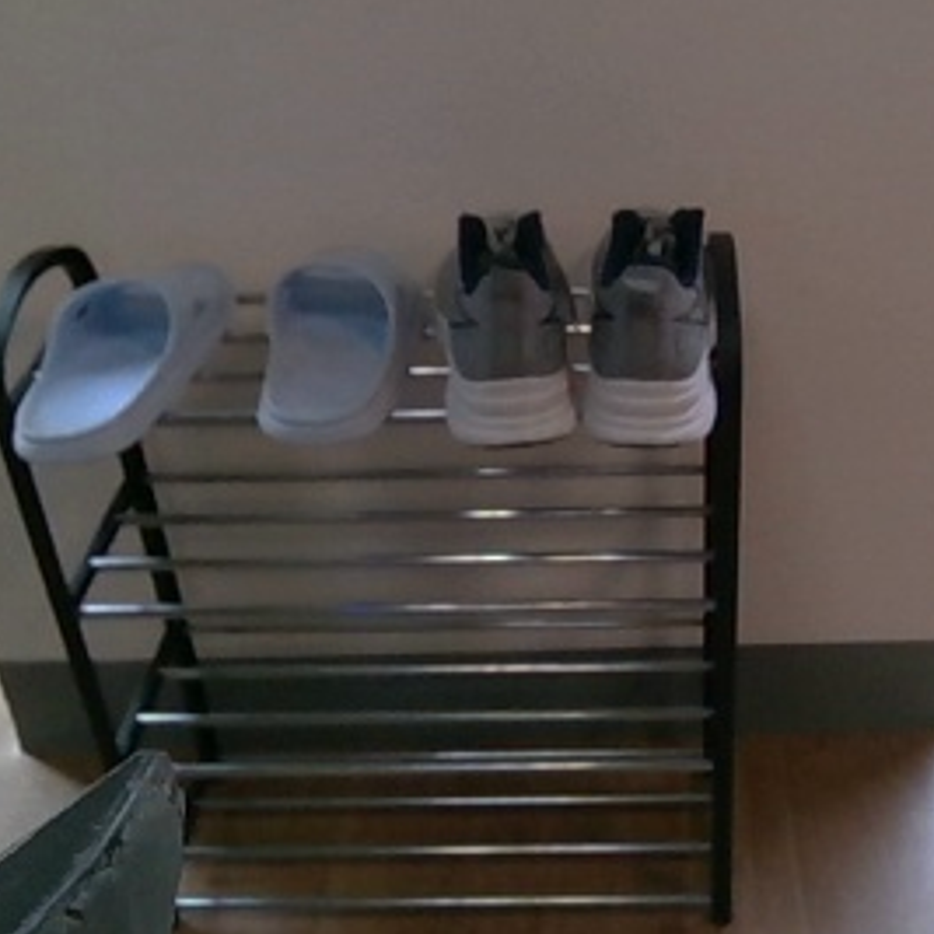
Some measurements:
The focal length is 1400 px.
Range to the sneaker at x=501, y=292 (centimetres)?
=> That's 82.6 cm.
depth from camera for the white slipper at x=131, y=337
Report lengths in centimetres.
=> 82.8 cm.
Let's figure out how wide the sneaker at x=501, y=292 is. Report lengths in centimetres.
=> I'd say 7.4 cm.
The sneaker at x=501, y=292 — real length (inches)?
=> It's 5.7 in long.
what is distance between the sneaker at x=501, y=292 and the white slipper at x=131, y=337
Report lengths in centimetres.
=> Somewhere around 22.3 cm.
